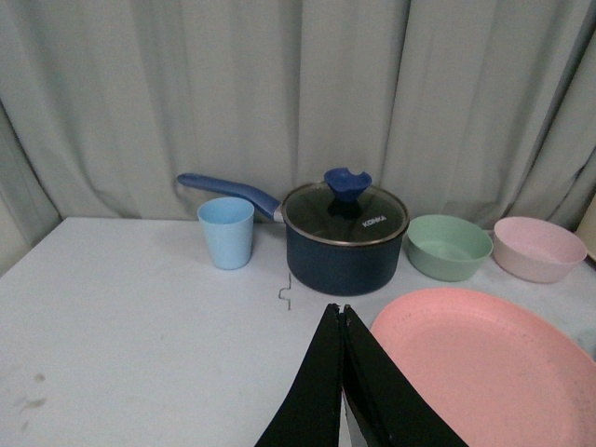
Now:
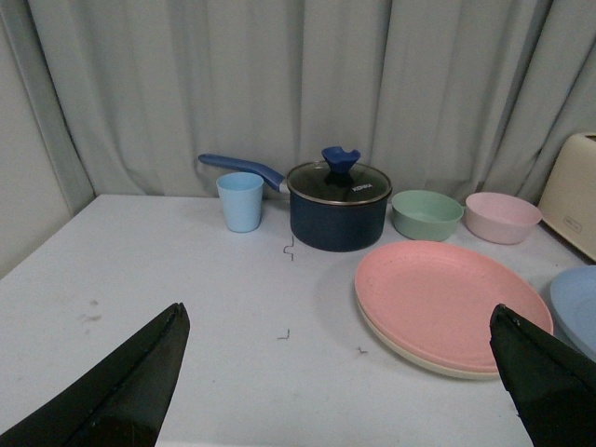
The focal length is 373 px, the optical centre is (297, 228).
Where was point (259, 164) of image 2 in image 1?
[249, 186]
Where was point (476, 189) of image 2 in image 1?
[504, 212]
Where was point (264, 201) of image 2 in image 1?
[257, 227]
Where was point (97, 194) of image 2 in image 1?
[62, 216]
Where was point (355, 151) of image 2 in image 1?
[364, 174]
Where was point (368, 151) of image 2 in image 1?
[379, 169]
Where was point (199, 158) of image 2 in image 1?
[179, 179]
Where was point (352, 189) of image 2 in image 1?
[362, 224]
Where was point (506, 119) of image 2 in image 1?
[544, 132]
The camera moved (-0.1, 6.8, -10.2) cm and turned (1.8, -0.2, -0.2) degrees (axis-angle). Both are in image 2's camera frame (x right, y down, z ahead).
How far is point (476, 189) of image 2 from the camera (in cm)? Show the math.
Match in image 1: (504, 212)
Lens distortion: small
Without the rotation = (504, 212) rotated by (-1.8, 0.2, 0.2) degrees = (506, 224)
Parallax in y = 224 − 189 = 35 px
Pixels from centre = 224 − 228 = -4 px
Depth = (focal length × move down − pixels from centre × move ahead) / parallax = (373 × 6.8 − (-4) × (-10.2)) / 35 = (2536.4 − 40.8) / 35 = 2495.6 / 35 = 71.3 cm
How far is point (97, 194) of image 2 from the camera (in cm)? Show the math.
Match in image 1: (62, 216)
Lens distortion: small
Without the rotation = (62, 216) rotated by (-1.8, 0.2, 0.2) degrees = (64, 227)
Parallax in x = 64 − 97 = -33 px
Pixels from centre = 64 − 297 = -233 px
Depth = (focal length × move right − pixels from centre × move ahead) / parallax = (373 × (-0.1) − (-233) × (-10.2)) / (-33) = (-37.3 − 2376.6) / (-33) = -2413.9 / (-33) = 73.1 cm
